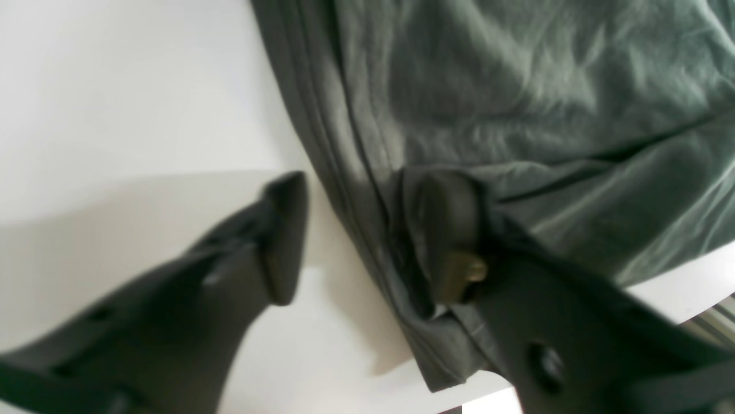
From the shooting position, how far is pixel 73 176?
0.367 ft

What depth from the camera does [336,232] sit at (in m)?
0.135

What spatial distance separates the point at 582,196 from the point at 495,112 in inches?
2.26

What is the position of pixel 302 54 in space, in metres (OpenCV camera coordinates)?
(-0.022, -0.049, 0.099)

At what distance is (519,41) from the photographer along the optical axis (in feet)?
0.363

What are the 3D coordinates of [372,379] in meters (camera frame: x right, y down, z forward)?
(-0.001, 0.094, 0.172)

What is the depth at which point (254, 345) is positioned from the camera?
0.150 meters

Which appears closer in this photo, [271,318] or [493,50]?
[493,50]

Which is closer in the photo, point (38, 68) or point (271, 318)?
point (38, 68)

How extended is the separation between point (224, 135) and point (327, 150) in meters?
0.041

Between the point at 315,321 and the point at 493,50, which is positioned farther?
the point at 315,321

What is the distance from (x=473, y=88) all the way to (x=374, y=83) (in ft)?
0.117

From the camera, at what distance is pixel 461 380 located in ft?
0.458

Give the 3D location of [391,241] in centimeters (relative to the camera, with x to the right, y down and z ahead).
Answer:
(0.7, 1.2, 12.0)

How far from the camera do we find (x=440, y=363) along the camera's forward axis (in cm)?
13.8

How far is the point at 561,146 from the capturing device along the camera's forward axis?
13.0 centimetres

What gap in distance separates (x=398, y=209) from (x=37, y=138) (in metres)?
0.129

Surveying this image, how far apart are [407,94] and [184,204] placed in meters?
0.095

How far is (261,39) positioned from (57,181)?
0.297 feet

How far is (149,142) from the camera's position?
0.112m

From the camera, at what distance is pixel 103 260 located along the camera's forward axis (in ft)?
0.405
